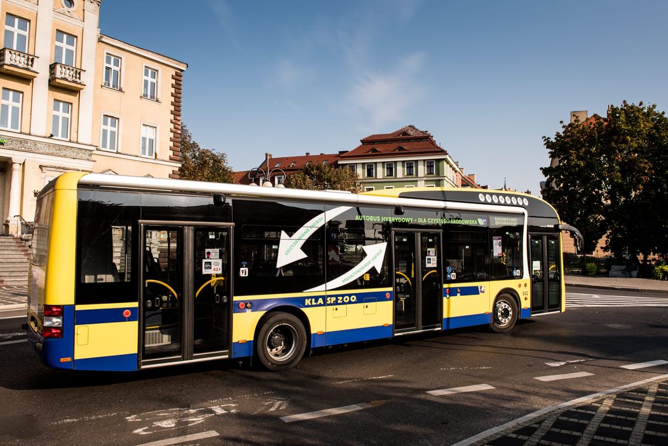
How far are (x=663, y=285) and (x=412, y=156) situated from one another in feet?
172

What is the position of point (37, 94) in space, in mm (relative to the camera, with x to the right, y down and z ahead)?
(-14646, -6331, 24203)

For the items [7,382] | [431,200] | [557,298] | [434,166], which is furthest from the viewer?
[434,166]

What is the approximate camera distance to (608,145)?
32.6m

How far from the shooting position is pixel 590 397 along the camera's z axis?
6344 millimetres

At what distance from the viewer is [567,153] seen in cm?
3369

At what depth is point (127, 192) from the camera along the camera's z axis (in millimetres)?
6758

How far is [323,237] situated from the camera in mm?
8484

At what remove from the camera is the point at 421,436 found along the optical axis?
5062 millimetres

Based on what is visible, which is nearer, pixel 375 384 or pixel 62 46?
pixel 375 384

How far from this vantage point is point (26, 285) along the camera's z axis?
20.3 metres

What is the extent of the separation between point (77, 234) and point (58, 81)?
72.2 ft

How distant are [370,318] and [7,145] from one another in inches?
873

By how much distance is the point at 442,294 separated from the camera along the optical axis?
1003 cm

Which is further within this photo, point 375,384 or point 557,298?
point 557,298

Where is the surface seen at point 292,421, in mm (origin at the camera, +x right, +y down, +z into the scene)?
(-465, 2227, 5512)

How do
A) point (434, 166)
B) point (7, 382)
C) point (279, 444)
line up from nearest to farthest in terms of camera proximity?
point (279, 444)
point (7, 382)
point (434, 166)

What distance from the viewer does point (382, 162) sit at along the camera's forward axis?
7831 cm

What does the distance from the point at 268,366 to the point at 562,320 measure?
9478 mm

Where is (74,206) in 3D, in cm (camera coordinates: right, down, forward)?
(-338, -21, 638)

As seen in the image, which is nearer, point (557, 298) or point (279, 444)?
point (279, 444)

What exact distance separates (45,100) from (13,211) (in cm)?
573

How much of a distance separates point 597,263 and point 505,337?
31.0 metres
